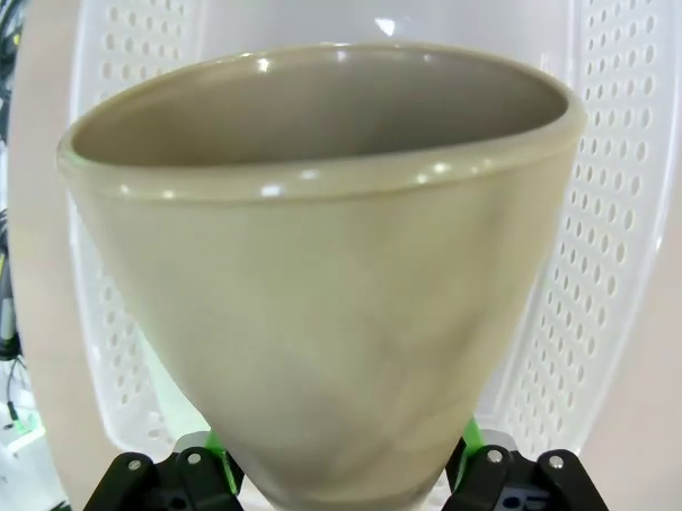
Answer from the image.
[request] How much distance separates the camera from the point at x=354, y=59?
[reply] 107 mm from the camera.
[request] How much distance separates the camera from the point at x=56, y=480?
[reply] 438 mm from the camera.
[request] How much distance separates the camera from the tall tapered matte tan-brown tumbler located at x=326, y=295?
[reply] 53 mm from the camera.
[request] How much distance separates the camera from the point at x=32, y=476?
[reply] 398 mm from the camera.
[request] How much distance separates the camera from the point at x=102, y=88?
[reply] 134 mm from the camera.
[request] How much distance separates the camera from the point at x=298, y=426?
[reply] 70 mm from the camera.
